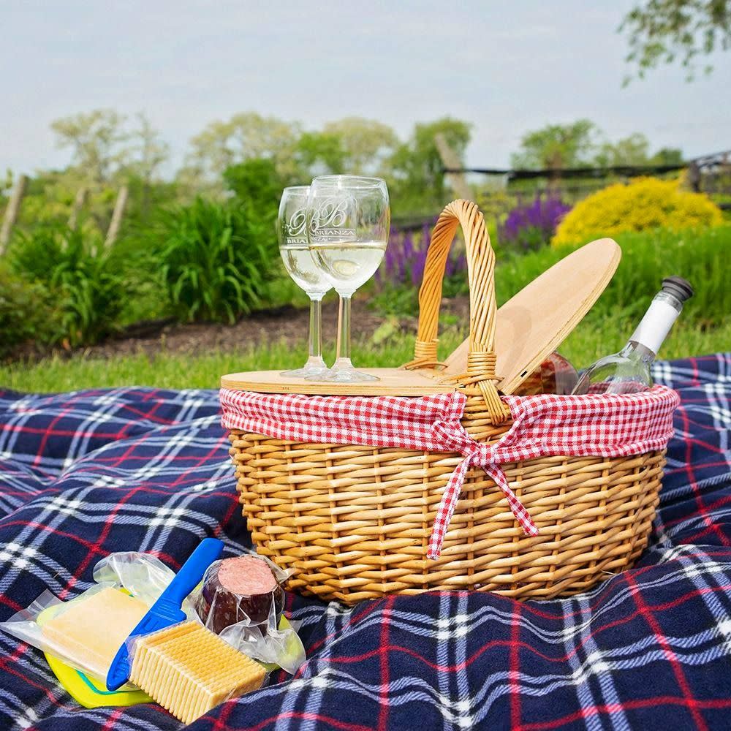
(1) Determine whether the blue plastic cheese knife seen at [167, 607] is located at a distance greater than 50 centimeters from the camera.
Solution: Yes
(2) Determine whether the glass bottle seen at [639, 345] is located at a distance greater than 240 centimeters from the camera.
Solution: No
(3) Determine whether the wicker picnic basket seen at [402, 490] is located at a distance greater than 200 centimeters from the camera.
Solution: No
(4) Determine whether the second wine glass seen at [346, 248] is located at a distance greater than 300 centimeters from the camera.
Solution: No
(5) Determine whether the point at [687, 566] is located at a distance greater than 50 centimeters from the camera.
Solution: Yes
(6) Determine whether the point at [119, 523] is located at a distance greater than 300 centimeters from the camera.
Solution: No
